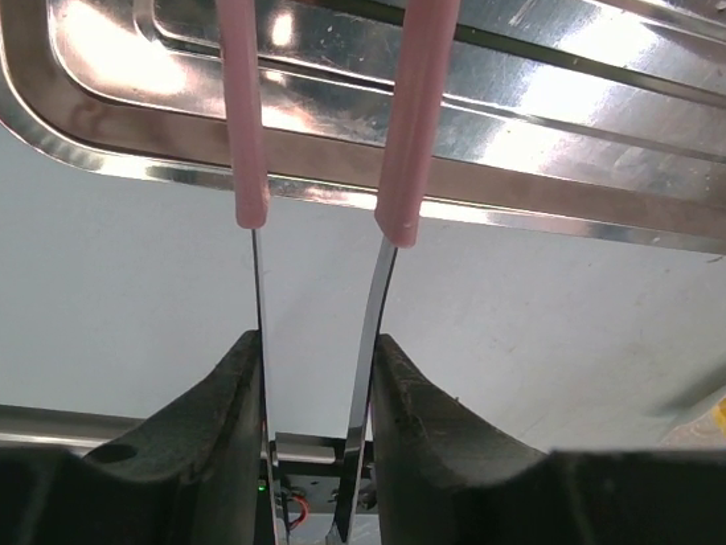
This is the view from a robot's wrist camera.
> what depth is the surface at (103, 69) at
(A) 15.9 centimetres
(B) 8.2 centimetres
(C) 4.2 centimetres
(A) 15.9 centimetres
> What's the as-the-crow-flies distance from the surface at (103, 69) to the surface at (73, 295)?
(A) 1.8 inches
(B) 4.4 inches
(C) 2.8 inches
(B) 4.4 inches
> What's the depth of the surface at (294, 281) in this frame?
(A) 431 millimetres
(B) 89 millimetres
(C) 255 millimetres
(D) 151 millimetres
(C) 255 millimetres
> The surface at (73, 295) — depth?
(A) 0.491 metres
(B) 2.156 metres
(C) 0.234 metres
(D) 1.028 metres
(C) 0.234 metres
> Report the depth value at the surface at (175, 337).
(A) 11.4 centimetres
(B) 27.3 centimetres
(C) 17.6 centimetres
(B) 27.3 centimetres
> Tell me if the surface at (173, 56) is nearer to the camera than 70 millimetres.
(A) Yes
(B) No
(B) No
